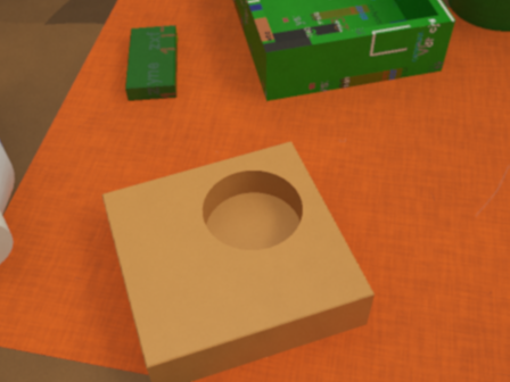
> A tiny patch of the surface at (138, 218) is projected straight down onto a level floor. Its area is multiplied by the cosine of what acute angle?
about 0°
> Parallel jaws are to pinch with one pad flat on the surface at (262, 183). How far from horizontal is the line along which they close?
about 0°
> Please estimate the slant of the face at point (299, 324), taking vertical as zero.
about 1°
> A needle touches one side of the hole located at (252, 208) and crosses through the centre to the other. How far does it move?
about 4.1 cm
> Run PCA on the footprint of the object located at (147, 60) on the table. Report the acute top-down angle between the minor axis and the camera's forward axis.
about 86°
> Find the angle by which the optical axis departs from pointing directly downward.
about 39°
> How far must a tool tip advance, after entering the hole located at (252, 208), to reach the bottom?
about 1.5 cm
